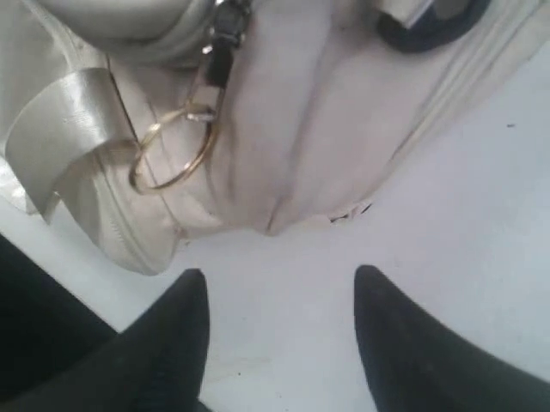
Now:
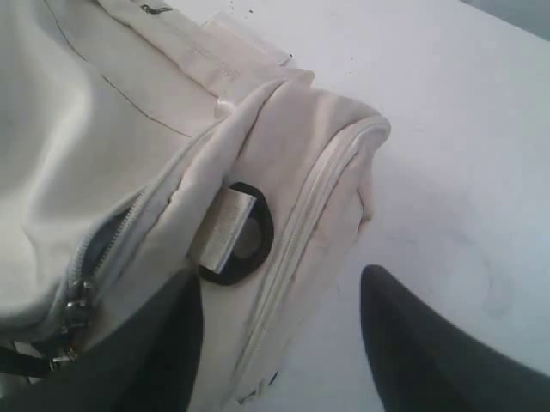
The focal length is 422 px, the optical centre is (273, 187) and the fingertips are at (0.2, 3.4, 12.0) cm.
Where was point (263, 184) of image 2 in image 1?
out of view
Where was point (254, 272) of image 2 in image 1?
[448, 44]
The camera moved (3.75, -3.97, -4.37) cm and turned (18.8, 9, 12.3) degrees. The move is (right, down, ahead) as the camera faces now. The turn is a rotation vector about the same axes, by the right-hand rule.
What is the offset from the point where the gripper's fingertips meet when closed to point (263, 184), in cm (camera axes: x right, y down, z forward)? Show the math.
In image 1: out of view, so can't triangulate
Depth ≈ 21.0 cm
Right of the camera = (x − centre x) × depth ÷ focal length = (263 − 273) × 21.0 ÷ 422 = -0.5 cm
Down from the camera = (y − centre y) × depth ÷ focal length = (184 − 187) × 21.0 ÷ 422 = -0.1 cm
Offset = (right, down, depth) − fingertips = (-0.5, -0.1, 21.0) − (0.2, 3.4, 12.0) = (-0.7, -3.5, 9.0) cm
Between the fingers? no
